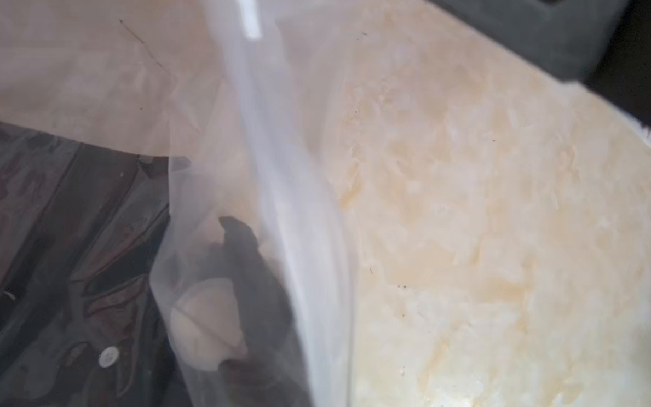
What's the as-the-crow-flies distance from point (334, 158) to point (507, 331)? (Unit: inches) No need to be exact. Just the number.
8
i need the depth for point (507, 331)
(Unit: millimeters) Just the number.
308
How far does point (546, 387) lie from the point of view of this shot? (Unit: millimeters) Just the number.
297
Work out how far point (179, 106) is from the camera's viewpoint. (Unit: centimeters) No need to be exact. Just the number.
32
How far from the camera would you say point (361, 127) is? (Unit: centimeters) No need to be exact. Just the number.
35
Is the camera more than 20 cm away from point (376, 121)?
yes
